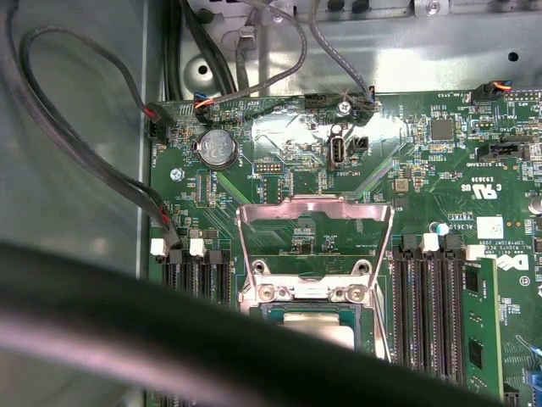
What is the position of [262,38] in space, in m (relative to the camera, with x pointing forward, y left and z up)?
(0.209, 0.005, 0.106)

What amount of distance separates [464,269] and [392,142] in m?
0.07

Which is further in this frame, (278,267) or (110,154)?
(278,267)

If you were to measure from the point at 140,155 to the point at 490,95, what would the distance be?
0.622ft

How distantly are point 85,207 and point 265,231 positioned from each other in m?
0.09

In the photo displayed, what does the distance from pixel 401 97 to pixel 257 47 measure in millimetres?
93

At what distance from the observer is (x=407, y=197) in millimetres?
180

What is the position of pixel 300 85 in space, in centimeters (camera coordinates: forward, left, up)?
(20.2, -1.7, 7.4)

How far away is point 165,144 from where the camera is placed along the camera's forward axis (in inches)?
7.62

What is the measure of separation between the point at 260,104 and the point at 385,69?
0.08 m

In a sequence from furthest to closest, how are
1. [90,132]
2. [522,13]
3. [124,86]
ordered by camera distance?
[522,13]
[124,86]
[90,132]

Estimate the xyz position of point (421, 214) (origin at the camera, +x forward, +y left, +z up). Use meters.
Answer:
(0.178, -0.080, -0.004)

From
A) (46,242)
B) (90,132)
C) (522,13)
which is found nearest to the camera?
(46,242)

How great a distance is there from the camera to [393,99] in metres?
0.18

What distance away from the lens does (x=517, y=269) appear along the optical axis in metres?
0.17

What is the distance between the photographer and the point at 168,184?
0.19 metres

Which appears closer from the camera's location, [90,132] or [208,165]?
[90,132]

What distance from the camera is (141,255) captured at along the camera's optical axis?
0.18m

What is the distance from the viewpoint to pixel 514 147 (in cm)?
16.8

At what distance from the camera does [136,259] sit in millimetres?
181

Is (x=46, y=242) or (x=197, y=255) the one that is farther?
(x=197, y=255)

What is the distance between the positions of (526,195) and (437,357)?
9.7 centimetres

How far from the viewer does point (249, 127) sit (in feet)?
0.62
